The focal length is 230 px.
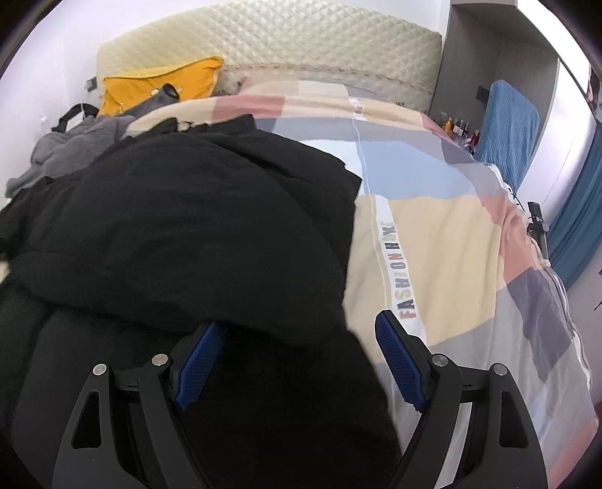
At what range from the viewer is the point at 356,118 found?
20.16 inches

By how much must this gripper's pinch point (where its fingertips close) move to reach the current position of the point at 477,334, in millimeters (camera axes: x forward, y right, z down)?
(38, 174, 46)

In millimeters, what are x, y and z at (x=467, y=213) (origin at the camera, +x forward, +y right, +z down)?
(307, 280, -63)

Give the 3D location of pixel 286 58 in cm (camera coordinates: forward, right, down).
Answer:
(70.2, -5.5, -78.7)

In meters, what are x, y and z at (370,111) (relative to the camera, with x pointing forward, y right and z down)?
(0.552, 0.202, -0.401)

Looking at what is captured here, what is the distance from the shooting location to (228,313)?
100 millimetres

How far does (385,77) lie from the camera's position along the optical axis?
740 mm

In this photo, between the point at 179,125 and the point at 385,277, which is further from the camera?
the point at 179,125

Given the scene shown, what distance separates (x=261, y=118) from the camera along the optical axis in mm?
491

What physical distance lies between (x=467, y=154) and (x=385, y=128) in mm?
297

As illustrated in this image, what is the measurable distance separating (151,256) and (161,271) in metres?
0.011

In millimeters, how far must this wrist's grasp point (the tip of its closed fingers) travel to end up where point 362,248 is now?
150

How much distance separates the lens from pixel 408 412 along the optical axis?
12.4 centimetres

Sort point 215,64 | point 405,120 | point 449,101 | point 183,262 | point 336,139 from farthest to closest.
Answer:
1. point 449,101
2. point 215,64
3. point 405,120
4. point 336,139
5. point 183,262

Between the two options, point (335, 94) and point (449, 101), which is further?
point (449, 101)

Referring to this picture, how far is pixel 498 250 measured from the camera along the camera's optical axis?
24.9cm

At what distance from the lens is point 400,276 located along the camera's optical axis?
9.01 inches

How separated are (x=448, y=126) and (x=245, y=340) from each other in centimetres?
122.4

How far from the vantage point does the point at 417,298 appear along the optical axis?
0.207 m

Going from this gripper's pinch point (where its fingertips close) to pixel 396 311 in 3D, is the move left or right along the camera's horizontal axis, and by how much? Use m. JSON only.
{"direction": "right", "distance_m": 0.088}

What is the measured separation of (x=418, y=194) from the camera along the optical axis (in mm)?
336

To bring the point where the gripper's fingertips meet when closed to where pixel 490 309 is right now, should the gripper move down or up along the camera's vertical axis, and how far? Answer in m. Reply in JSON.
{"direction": "down", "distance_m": 0.029}

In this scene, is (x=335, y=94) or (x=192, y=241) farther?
(x=335, y=94)

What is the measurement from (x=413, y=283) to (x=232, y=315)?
0.194 meters

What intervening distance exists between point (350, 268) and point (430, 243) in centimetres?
12.4

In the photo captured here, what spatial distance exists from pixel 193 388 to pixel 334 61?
1066 millimetres

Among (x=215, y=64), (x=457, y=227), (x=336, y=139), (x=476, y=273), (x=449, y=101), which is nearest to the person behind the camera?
(x=476, y=273)
